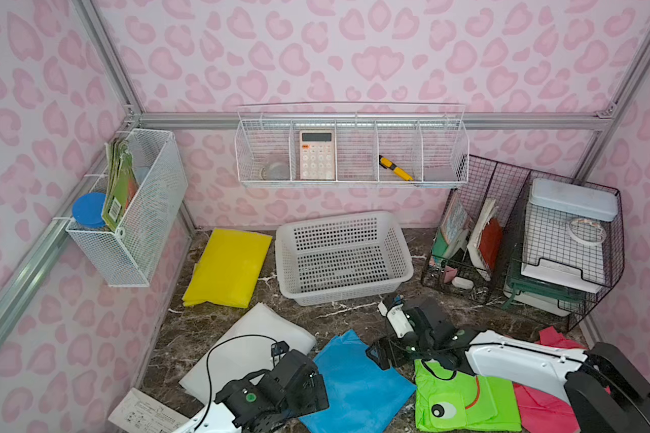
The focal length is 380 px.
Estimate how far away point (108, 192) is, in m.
0.67
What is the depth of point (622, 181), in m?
0.97
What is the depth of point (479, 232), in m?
1.04
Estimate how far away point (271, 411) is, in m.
0.58
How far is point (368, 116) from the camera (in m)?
0.96
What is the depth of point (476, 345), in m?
0.62
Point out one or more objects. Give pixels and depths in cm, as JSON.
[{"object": "yellow folded raincoat", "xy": [228, 272], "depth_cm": 111.8}, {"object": "yellow utility knife", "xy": [385, 162], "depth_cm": 99.7}, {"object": "white plastic basket", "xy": [328, 258], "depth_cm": 114.7}, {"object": "white eraser block", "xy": [458, 282], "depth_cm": 104.3}, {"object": "blue round lid", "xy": [89, 204], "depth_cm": 66.7}, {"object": "clear tape roll", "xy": [274, 170], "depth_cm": 94.0}]
